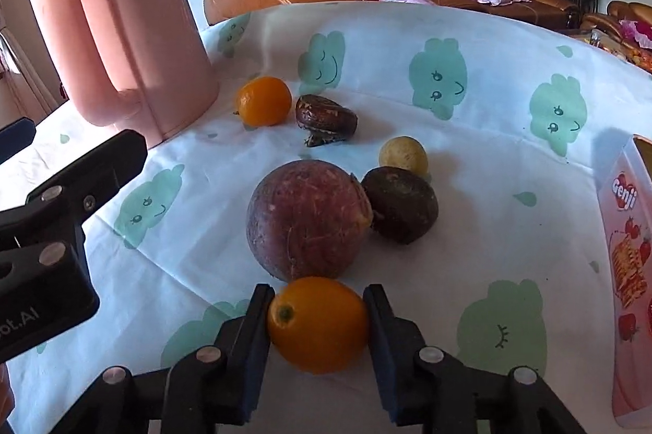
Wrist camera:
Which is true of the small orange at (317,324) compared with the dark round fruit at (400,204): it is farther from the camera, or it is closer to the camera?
closer

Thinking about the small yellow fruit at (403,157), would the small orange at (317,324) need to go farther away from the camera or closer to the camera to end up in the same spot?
farther

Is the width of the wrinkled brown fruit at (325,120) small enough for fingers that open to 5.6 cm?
yes

